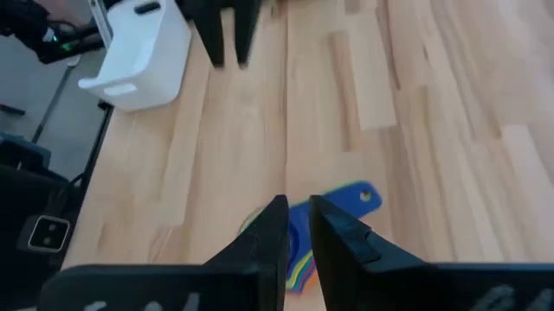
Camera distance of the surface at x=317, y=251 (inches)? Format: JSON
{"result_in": 3.7}
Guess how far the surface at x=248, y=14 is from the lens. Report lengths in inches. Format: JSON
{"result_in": 6.1}
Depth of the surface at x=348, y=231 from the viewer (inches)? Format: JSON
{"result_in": 2.9}
